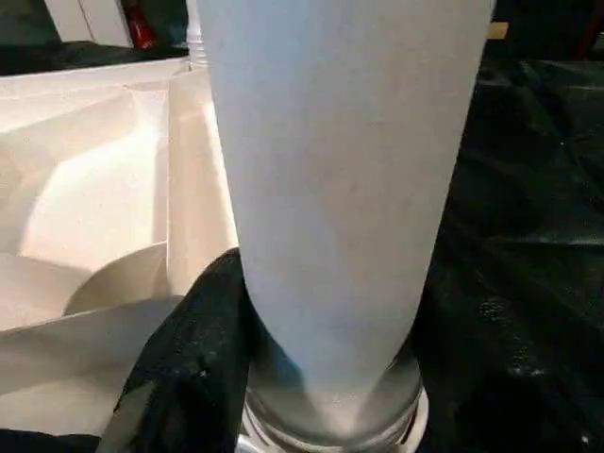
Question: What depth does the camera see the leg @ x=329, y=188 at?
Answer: The camera is 51mm from the leg @ x=329, y=188.

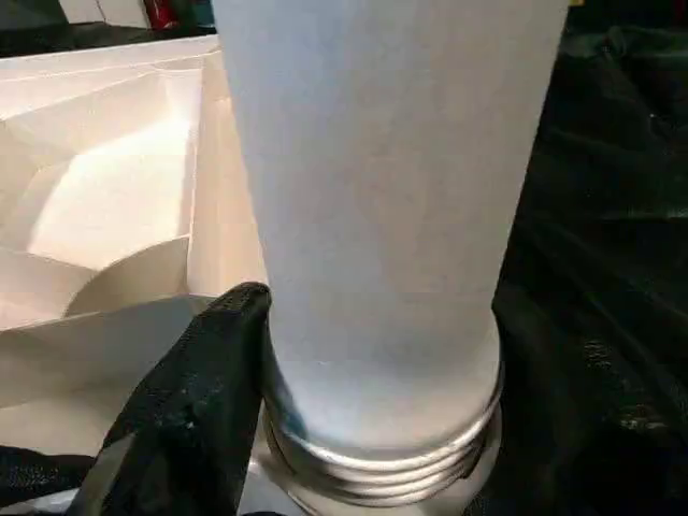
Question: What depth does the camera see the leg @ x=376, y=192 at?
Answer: The camera is 48mm from the leg @ x=376, y=192.

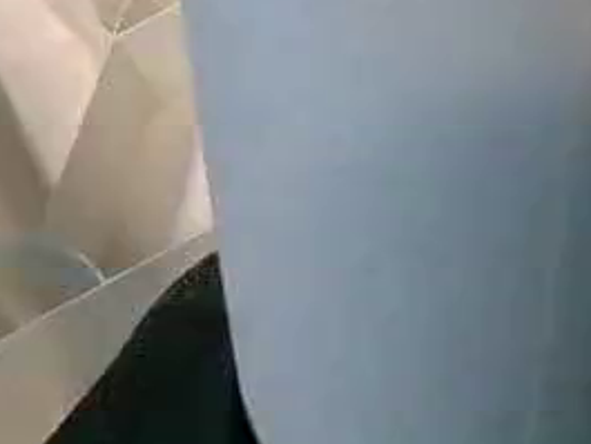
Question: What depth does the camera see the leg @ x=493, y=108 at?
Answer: The camera is 46mm from the leg @ x=493, y=108.

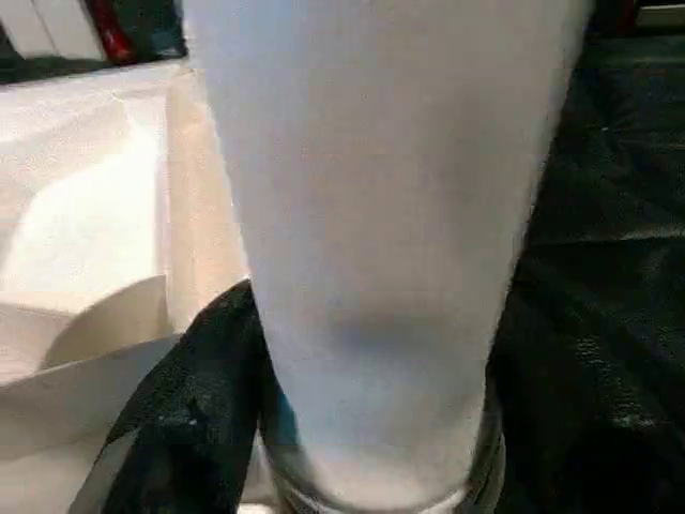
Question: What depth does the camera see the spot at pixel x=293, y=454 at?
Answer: The camera is 82mm from the spot at pixel x=293, y=454.

